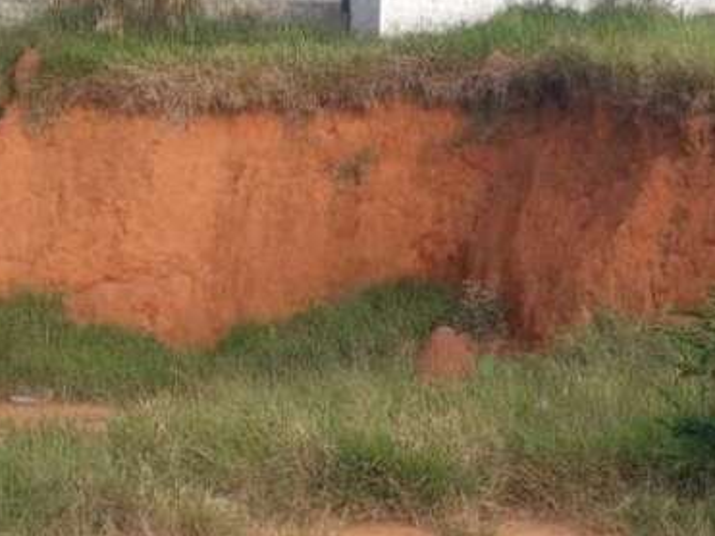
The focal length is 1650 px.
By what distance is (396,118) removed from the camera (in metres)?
16.4

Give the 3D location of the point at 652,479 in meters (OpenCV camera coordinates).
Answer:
(1.51, 1.08, 8.37)

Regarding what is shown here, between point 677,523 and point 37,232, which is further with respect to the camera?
point 37,232

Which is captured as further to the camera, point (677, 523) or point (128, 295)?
point (128, 295)

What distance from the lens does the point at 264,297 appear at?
16.2m

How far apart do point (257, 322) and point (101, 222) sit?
187cm

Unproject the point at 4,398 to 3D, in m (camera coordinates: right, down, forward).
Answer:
(-3.04, 1.12, 14.37)

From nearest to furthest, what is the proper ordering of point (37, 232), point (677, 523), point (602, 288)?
1. point (677, 523)
2. point (602, 288)
3. point (37, 232)

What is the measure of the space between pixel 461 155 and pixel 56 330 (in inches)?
167

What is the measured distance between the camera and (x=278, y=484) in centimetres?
850

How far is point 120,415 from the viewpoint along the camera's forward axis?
10299 millimetres

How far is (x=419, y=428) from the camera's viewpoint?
8.73m

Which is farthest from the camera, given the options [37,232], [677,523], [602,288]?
[37,232]

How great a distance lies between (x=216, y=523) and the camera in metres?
7.74

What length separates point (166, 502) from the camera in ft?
26.1

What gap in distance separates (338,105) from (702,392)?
26.4 feet

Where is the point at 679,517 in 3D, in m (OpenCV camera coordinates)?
(1.54, 1.20, 7.84)

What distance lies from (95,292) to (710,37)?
20.7 feet

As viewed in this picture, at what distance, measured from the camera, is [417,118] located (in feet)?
53.7

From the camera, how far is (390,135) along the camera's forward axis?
1640cm

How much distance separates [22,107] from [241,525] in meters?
9.63

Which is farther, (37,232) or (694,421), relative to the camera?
(37,232)

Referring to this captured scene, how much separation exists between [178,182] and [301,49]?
188 cm
